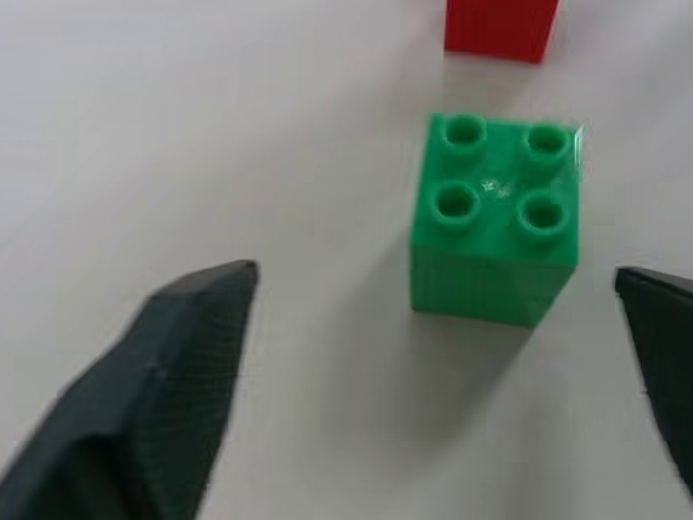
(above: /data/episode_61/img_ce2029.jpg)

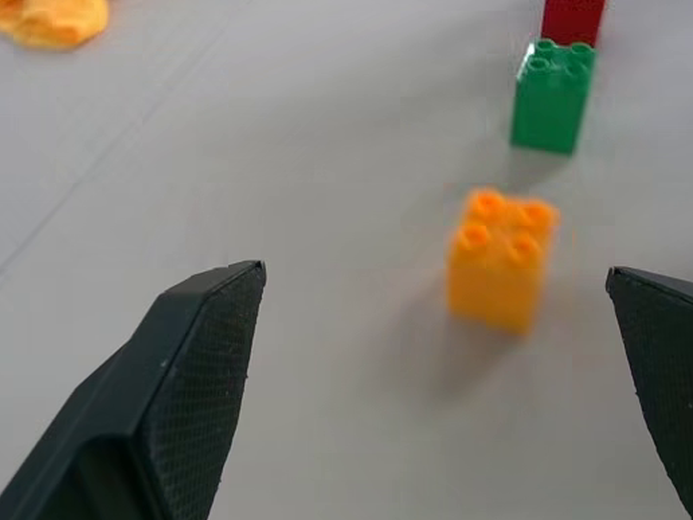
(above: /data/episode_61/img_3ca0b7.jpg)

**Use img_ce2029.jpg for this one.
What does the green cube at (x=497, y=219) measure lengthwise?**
approximately 47mm

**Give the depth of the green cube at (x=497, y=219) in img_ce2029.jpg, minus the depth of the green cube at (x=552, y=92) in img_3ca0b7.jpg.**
-116mm

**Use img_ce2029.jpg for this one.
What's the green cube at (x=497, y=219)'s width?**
approximately 32mm

